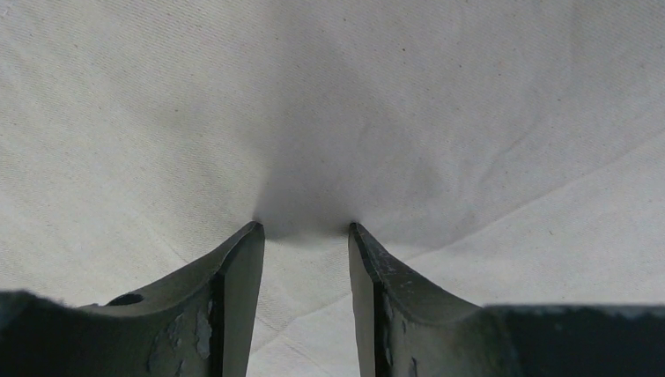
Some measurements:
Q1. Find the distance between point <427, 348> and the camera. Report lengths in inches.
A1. 1.9 in

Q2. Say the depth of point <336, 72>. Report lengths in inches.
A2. 4.5 in

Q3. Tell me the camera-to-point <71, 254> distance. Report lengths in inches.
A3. 6.0 in

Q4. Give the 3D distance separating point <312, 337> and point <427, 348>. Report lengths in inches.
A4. 5.7 in

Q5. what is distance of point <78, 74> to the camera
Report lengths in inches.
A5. 4.4 in

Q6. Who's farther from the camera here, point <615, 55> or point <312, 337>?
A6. point <312, 337>

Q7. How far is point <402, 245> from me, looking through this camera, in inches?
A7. 5.9 in

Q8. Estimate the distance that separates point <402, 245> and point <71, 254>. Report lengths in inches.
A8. 5.3 in

